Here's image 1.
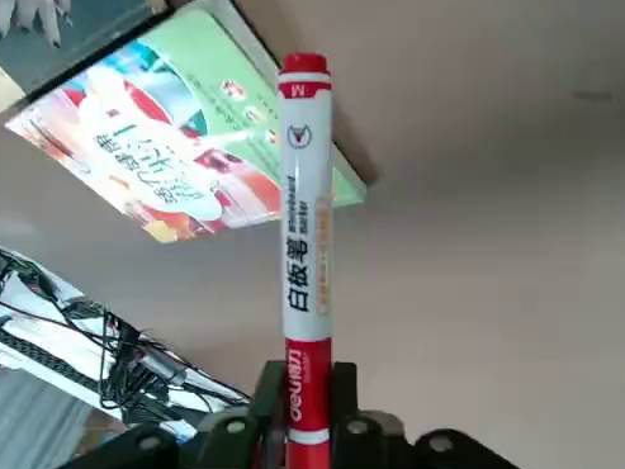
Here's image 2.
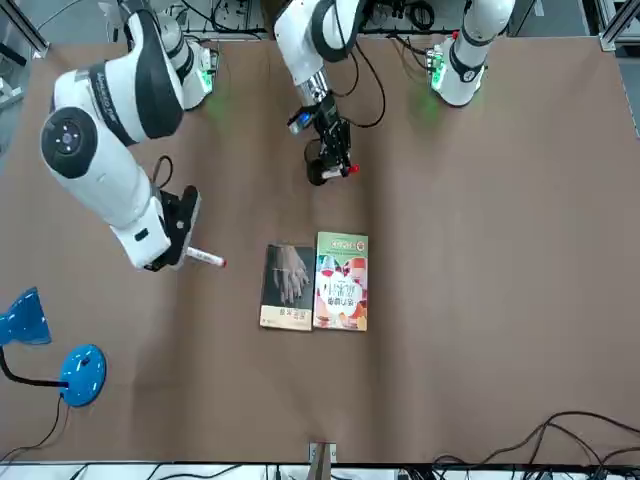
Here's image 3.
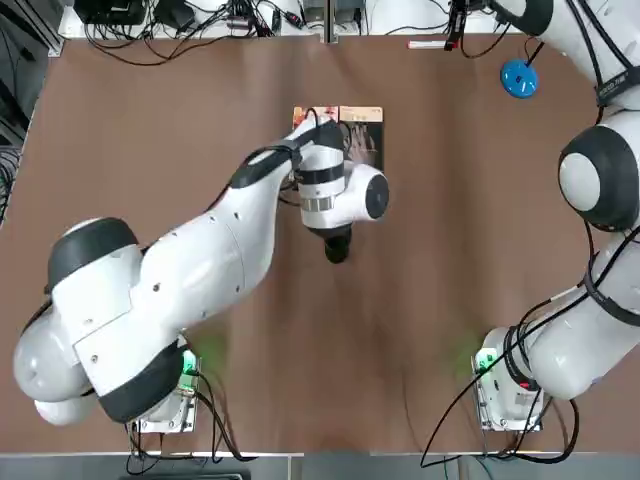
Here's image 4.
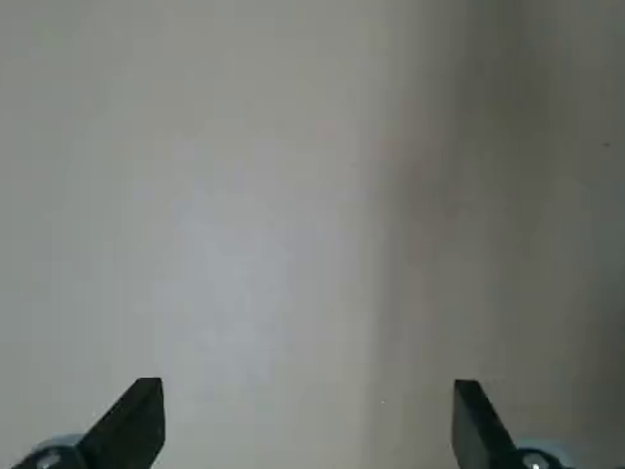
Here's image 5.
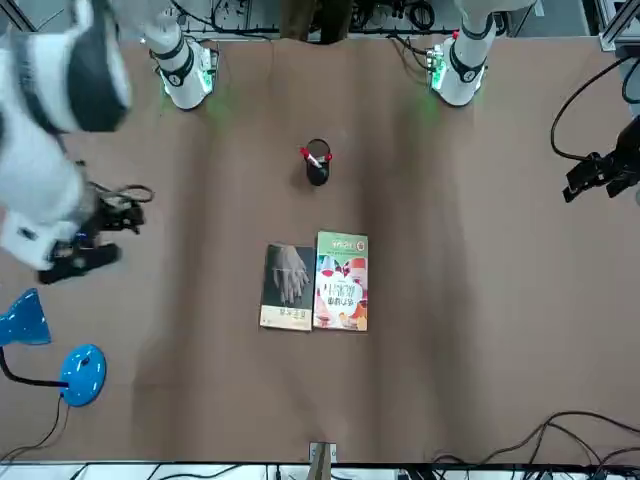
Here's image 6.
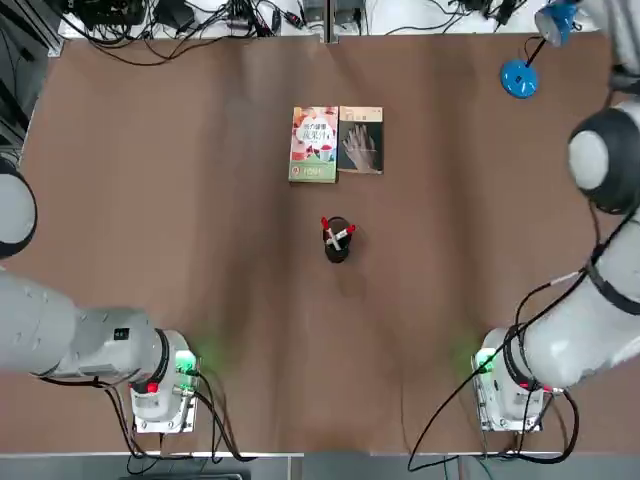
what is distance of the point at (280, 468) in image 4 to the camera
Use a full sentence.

The distance from the camera to the point at (280, 468) in image 4 is 24.6 inches.

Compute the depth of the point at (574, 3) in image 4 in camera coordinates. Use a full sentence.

The depth of the point at (574, 3) in image 4 is 21.2 inches.

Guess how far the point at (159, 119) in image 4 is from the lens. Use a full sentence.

In camera coordinates, the point at (159, 119) in image 4 has a depth of 22.7 inches.

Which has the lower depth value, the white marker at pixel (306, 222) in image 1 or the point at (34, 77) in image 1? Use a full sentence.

Of the white marker at pixel (306, 222) in image 1 and the point at (34, 77) in image 1, the one in front from the camera's view is the white marker at pixel (306, 222) in image 1.

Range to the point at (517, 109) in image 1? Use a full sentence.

In camera coordinates, the point at (517, 109) in image 1 has a depth of 10.8 inches.

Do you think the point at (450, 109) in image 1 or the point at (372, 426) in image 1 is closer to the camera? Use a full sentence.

Of the point at (450, 109) in image 1 and the point at (372, 426) in image 1, the lower depth value goes to the point at (372, 426) in image 1.

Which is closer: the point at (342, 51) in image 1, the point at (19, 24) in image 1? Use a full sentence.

Between the point at (342, 51) in image 1 and the point at (19, 24) in image 1, the lens is nearest to the point at (342, 51) in image 1.

